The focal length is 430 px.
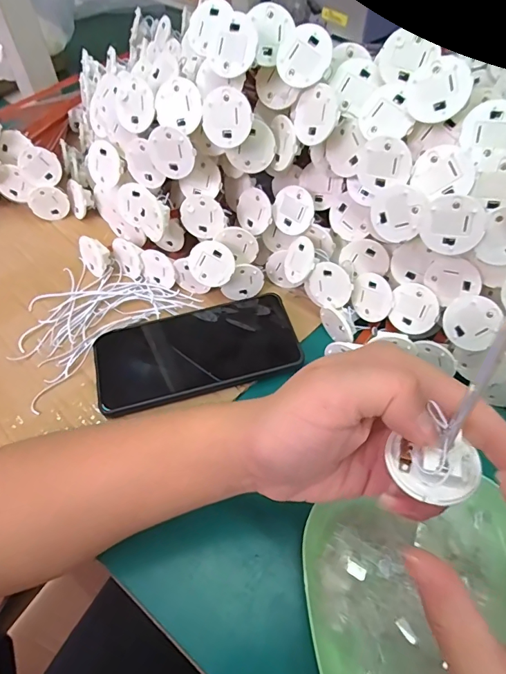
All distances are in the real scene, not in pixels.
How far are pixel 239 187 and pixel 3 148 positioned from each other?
251mm

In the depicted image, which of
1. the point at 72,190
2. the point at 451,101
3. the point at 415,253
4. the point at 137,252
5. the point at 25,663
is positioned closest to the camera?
the point at 451,101

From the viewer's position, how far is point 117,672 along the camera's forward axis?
18.37 inches

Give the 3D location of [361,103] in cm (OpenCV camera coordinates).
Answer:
(7.6, -16.3, 30.1)

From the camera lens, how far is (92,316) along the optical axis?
0.38 meters

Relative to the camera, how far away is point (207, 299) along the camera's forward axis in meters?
0.40

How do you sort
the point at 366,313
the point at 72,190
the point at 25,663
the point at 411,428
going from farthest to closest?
the point at 25,663
the point at 72,190
the point at 366,313
the point at 411,428

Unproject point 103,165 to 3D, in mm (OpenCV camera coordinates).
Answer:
(-132, -151, 379)

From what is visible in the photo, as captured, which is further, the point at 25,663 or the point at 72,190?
the point at 25,663

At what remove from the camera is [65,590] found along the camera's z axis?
646 mm

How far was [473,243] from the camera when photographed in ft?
0.89

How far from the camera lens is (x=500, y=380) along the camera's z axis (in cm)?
31.1

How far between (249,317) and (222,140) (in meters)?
0.23

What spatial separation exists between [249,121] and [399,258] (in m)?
0.15

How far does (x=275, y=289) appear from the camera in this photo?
15.75 inches

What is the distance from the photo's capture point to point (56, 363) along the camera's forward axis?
356mm

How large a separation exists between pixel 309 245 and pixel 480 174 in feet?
0.43

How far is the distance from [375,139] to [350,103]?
41 millimetres

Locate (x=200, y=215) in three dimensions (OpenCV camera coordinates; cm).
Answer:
(-4.4, -10.3, 36.5)

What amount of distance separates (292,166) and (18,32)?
16.45 inches

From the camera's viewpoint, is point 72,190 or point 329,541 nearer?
point 329,541

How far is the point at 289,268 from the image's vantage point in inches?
14.70

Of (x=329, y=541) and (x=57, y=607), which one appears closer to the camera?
(x=329, y=541)
